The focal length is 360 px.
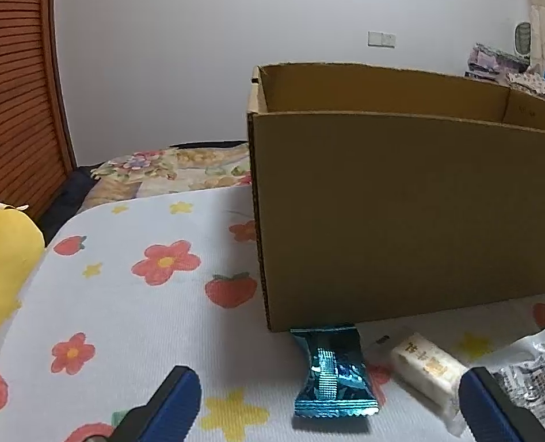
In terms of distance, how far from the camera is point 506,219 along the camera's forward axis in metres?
0.161

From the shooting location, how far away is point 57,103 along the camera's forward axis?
935 millimetres

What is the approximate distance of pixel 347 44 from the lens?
6.094 ft

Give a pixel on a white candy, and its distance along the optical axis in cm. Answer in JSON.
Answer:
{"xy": [430, 370], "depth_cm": 14.5}

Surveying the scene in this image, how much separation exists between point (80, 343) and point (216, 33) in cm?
194.6

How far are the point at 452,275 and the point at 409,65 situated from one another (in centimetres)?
214.4

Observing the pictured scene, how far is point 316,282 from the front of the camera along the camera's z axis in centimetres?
17.7

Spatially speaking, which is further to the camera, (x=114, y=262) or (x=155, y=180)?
(x=155, y=180)

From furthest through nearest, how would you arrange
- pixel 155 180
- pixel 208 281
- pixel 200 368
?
pixel 155 180 → pixel 208 281 → pixel 200 368

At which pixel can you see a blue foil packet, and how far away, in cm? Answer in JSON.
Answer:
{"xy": [335, 381], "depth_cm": 14.4}

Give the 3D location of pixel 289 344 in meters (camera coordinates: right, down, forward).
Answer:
(0.008, 0.068, 0.187)

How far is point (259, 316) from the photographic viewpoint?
0.685ft

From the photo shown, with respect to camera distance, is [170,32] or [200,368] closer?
[200,368]

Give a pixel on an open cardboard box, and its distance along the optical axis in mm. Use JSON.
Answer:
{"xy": [450, 221], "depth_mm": 160}

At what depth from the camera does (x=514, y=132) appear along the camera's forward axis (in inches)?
5.25

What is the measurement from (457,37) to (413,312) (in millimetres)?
2312

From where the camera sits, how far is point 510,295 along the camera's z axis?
0.197m

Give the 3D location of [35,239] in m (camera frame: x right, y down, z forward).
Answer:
(-0.391, 0.013, 0.484)

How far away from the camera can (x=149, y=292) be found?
0.770ft

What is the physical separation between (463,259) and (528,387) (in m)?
0.082
